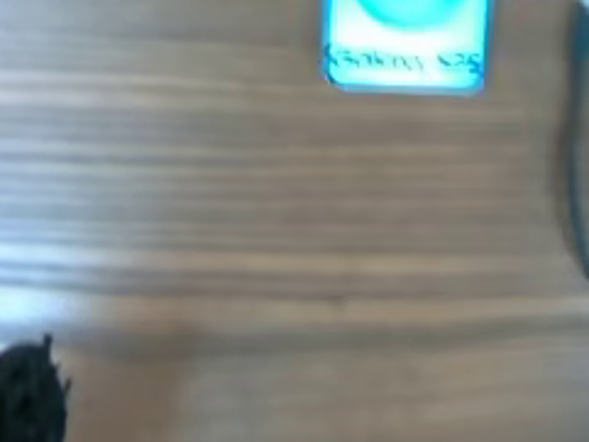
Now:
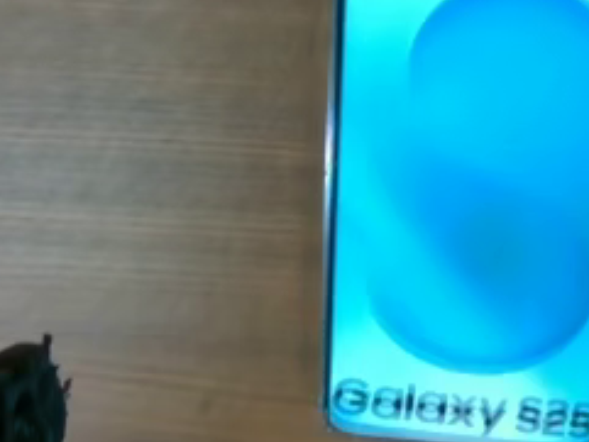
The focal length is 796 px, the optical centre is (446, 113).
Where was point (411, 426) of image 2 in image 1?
[379, 75]
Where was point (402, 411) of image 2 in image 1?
[373, 65]
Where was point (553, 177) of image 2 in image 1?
out of view
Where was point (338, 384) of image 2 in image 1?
[333, 53]
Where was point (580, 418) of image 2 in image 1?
[472, 66]
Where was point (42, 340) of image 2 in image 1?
[153, 38]
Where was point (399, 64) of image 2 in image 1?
out of view
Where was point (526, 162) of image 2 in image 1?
out of view
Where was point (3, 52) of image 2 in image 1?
out of view
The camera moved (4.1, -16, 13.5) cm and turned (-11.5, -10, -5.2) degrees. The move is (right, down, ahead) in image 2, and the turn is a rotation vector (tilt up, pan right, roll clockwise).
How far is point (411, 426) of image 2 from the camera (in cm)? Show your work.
In image 1: (379, 75)
Lens distortion: small
Without the rotation = (379, 75) rotated by (11.5, 10, 5.2) degrees = (530, -89)
Disparity in y = -89 - 426 = -515 px
Pixels from centre = -89 - 113 = -202 px
Depth = (focal length · move down - pixels from centre · move ahead) / disparity = (796 · (-16) - (-202) · 13.5) / (-515) = (-12736 - (-2727)) / (-515) = -10009 / (-515) = 19.4 cm
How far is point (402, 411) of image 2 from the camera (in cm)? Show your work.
In image 1: (373, 65)
Lens distortion: small
Without the rotation = (373, 65) rotated by (11.5, 10, 5.2) degrees = (525, -100)
Disparity in y = -100 - 411 = -511 px
Pixels from centre = -100 - 113 = -213 px
Depth = (focal length · move down - pixels from centre · move ahead) / disparity = (796 · (-16) - (-213) · 13.5) / (-511) = (-12736 - (-2875.5)) / (-511) = -9860.5 / (-511) = 19.3 cm
